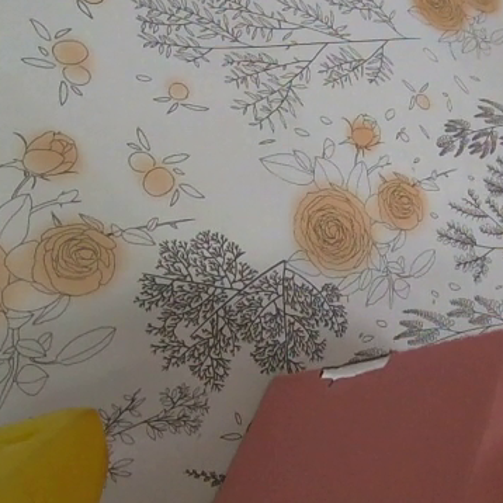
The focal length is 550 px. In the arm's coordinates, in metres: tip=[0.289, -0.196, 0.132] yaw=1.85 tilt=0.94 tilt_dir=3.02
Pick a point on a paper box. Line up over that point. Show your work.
Paper box: pixel (441, 455)
Going straight down, the gripper lands at: (181, 440)
Gap right in the picture ~ 0.020 m
Gap up in the picture ~ -0.005 m
Picture right, in the arm's axes = (cos(yaw), sin(yaw)) = (cos(1.85), sin(1.85)) = (-0.276, 0.961)
Picture up, in the arm's axes = (-sin(yaw), cos(yaw)) = (-0.961, -0.276)
Move = gap right * picture right + gap up * picture up = 0.020 * (-0.276, 0.961) + (-0.005) * (-0.961, -0.276) = (-0.001, 0.021) m
Goal = tip + move = (0.289, -0.196) + (-0.001, 0.021) = (0.288, -0.175) m
Distance to move = sqrt((-0.001)**2 + 0.021**2) = 0.021 m
Lined up before moving (within 0.02 m)? 0.021 >= 0.02, so no
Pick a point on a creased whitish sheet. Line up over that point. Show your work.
Creased whitish sheet: pixel (222, 139)
Going straight down, the gripper lands at: (181, 440)
Gap right in the picture ~ 0.005 m
Gap up in the picture ~ 0.119 m
Picture right, in the arm's axes = (cos(yaw), sin(yaw)) = (cos(1.85), sin(1.85)) = (-0.276, 0.961)
Picture up, in the arm's axes = (-sin(yaw), cos(yaw)) = (-0.961, -0.276)
Move = gap right * picture right + gap up * picture up = 0.005 * (-0.276, 0.961) + 0.119 * (-0.961, -0.276) = (-0.116, -0.028) m
Goal = tip + move = (0.289, -0.196) + (-0.116, -0.028) = (0.173, -0.224) m
Distance to move = sqrt((-0.116)**2 + (-0.028)**2) = 0.119 m
Lined up before moving (within 0.02 m)? 0.119 >= 0.02, so no
